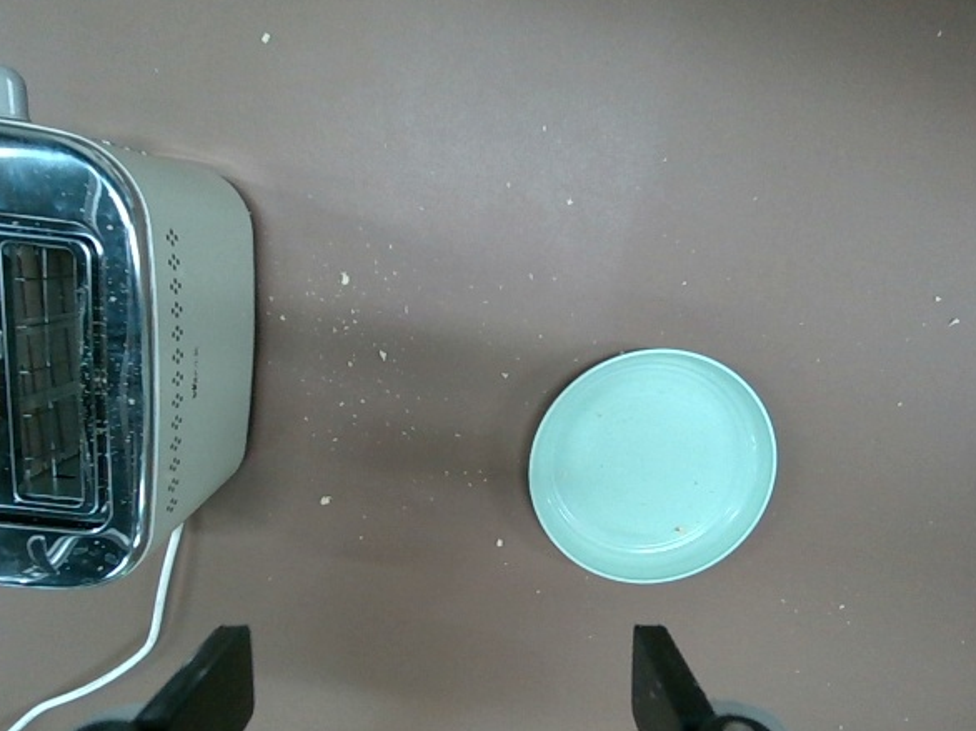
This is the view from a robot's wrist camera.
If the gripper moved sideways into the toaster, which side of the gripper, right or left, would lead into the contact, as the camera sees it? Left
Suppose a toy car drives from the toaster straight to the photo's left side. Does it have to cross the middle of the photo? No
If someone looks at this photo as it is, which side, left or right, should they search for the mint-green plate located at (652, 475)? Right
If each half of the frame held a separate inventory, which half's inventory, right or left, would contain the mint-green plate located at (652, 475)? Right
